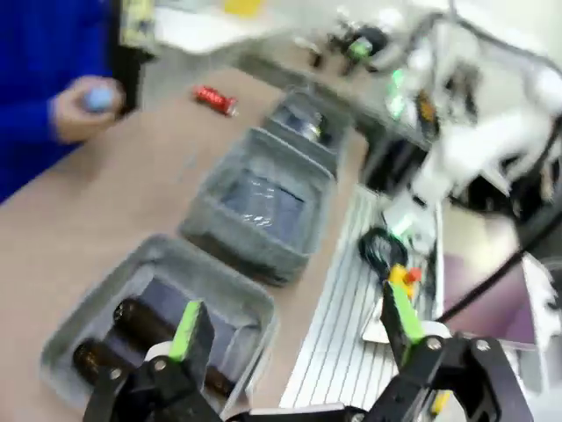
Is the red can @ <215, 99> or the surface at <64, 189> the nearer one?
The surface at <64, 189>.

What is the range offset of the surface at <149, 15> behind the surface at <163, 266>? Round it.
0.45 m.

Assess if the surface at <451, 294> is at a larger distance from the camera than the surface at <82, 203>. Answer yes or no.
Yes.

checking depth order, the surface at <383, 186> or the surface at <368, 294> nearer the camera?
The surface at <368, 294>.

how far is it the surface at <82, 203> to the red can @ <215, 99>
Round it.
0.49 m.

